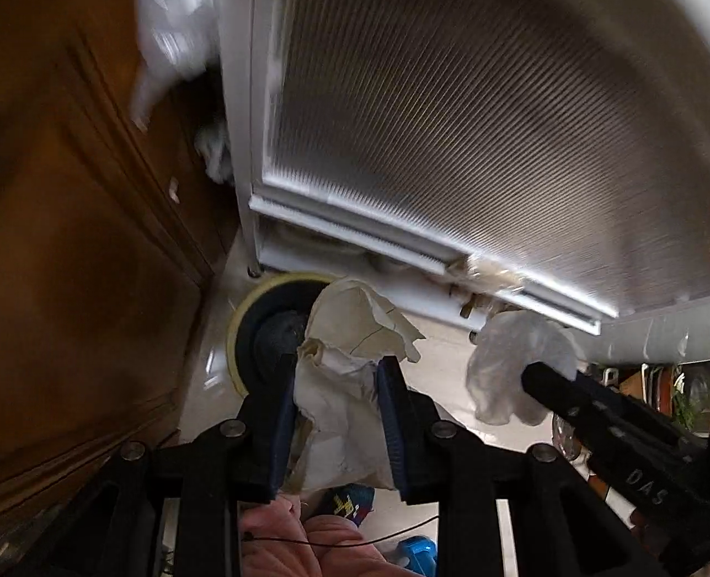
Query: Quick one: depth of point (442, 308) in m? Answer in JSON.
Result: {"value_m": 0.689}
Query: Please verify whether the lens is less than 0.07m from point (538, 105). Answer in JSON.
Result: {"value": false}
Query: Now find how far point (538, 272) is from point (538, 105). Measure in m. Answer in JSON.
Result: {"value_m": 0.225}
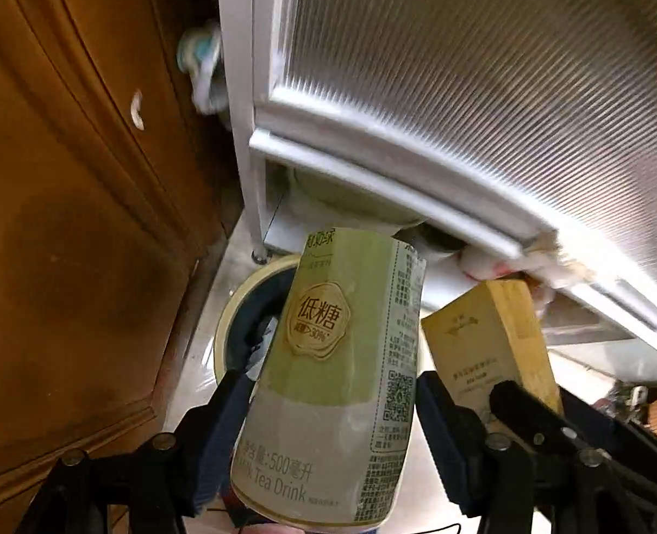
Query: Quick one: depth of point (337, 29) in m? Answer in JSON.
Result: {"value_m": 0.135}
Query: Please verify whether the lens is less than 0.5m from point (250, 117). Answer in JSON.
Result: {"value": true}
Query: Now find how far point (250, 117) is from point (406, 409). Measure in m. Answer in JSON.
Result: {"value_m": 0.184}
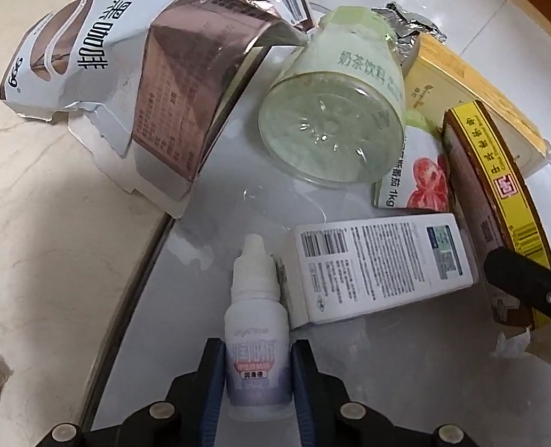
Query: Quick one: depth of point (158, 421) in m? Answer in JSON.
Result: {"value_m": 0.068}
Query: Please verify whether the lens is less than 0.04m from point (538, 303). Answer in JSON.
Result: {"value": false}
Query: Now find how far point (337, 388) is from point (33, 351). Measure in m. Answer in JSON.
Result: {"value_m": 0.114}
